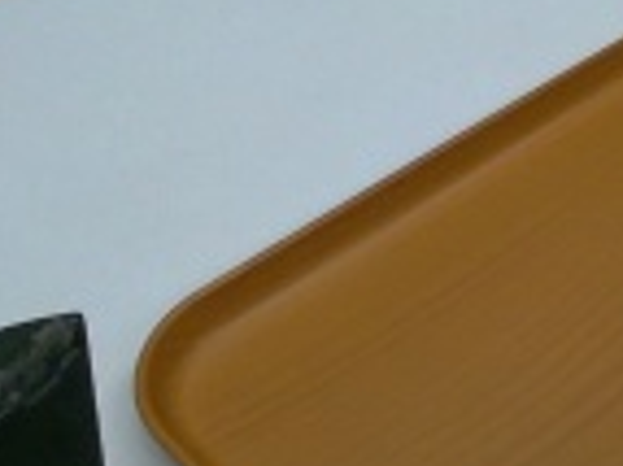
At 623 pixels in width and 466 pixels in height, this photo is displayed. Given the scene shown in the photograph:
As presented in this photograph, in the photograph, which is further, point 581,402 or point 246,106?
point 246,106

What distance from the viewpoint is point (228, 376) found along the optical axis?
0.26m

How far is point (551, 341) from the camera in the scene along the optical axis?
250 mm

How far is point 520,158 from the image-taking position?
31.1 cm

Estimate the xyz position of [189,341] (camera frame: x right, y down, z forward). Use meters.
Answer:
(-0.032, 0.030, 0.267)

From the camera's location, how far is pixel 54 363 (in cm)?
7.8

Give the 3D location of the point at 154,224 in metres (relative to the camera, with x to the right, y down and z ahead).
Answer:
(-0.048, -0.002, 0.318)

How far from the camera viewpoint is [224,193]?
32.5cm

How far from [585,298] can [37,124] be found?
21.5cm

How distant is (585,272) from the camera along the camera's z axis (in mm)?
268

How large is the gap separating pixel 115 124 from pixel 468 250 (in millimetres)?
149

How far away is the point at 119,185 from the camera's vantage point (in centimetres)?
33.7

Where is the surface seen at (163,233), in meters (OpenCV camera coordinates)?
(-0.045, 0.000, 0.313)

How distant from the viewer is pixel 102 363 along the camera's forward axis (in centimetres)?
27.5

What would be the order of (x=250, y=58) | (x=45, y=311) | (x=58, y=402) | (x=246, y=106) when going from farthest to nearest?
(x=250, y=58) → (x=246, y=106) → (x=45, y=311) → (x=58, y=402)

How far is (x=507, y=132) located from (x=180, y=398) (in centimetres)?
14.1

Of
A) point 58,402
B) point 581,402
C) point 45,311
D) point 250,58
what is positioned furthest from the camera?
point 250,58

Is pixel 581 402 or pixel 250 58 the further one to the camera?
pixel 250 58

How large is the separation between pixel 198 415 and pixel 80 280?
72 millimetres

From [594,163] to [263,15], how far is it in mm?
171

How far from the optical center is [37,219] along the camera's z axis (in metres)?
0.33

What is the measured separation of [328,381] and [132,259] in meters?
0.09

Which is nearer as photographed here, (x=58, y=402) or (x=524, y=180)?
(x=58, y=402)
